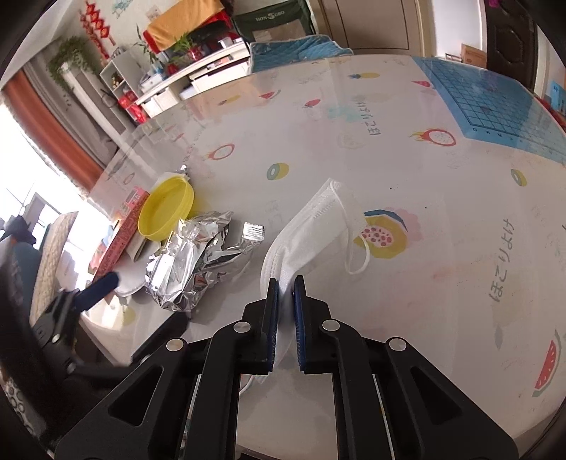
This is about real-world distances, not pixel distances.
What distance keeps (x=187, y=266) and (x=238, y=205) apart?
0.285 ft

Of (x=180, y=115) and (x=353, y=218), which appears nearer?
(x=353, y=218)

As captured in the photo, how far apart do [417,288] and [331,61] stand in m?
0.509

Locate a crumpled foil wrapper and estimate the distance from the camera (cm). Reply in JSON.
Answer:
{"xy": [191, 262], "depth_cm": 16.8}

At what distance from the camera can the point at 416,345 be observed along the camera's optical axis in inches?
4.42

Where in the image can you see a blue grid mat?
[495, 103]

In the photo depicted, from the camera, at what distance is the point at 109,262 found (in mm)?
229

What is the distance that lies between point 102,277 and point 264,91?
0.423 metres

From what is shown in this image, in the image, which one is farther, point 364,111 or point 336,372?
point 364,111

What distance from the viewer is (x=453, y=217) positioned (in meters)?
0.144

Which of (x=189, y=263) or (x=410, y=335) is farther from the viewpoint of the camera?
(x=189, y=263)

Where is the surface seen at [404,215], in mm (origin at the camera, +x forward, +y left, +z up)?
(162, -99, 13)

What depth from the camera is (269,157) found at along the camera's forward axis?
0.250 meters

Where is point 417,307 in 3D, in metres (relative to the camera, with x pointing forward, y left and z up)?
(0.125, -0.091, -0.053)

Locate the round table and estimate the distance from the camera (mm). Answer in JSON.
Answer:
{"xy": [442, 283], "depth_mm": 126}

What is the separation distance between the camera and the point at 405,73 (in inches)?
11.15

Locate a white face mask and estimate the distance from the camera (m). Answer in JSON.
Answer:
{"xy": [311, 230], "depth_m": 0.129}

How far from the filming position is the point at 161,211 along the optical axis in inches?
9.81

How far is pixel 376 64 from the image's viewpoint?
0.328m

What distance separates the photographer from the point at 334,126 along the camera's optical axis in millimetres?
245
